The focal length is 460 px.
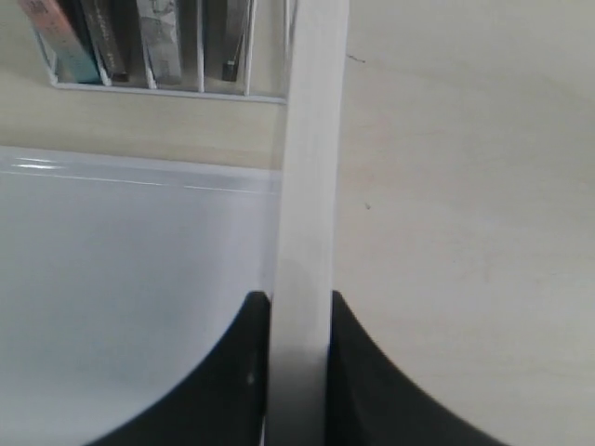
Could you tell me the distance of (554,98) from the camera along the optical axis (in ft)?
1.206

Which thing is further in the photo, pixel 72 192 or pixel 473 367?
pixel 473 367

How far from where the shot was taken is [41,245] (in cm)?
29.4

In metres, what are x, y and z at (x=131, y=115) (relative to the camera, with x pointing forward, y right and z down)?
(0.320, -0.114, -0.061)

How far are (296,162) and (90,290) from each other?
24.3 cm

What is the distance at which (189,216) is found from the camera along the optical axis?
310 mm

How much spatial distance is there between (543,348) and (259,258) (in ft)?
0.715

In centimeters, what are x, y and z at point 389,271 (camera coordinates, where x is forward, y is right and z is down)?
(33.0, 6.7, 4.9)

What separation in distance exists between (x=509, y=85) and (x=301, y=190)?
1.066 ft

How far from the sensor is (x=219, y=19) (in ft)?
0.862

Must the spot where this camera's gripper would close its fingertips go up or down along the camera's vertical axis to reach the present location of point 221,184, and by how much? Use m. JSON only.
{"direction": "up", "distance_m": 0.045}

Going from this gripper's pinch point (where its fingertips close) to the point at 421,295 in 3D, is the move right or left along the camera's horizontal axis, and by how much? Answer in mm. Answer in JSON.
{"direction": "right", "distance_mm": 91}

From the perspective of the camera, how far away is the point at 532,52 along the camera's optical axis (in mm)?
371

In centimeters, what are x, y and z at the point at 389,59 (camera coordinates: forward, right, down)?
(35.2, 7.1, -11.0)

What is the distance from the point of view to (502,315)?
33.7cm

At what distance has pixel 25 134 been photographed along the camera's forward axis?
1.011 ft

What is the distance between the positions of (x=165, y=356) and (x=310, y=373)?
229 millimetres

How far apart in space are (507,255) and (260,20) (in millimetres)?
253

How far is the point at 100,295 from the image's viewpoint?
295mm

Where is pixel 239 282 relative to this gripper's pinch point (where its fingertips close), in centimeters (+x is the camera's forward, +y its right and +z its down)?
(18.9, -3.8, 2.2)

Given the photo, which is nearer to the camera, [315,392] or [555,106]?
[315,392]

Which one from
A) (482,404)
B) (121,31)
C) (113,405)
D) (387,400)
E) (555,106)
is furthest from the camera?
(555,106)

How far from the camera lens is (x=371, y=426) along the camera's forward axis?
0.064m

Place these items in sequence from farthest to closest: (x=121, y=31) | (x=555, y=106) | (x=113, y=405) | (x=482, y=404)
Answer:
1. (x=555, y=106)
2. (x=482, y=404)
3. (x=113, y=405)
4. (x=121, y=31)

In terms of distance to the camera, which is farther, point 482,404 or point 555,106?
point 555,106

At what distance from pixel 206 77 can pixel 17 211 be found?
153 mm

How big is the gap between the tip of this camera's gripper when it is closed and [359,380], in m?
0.044
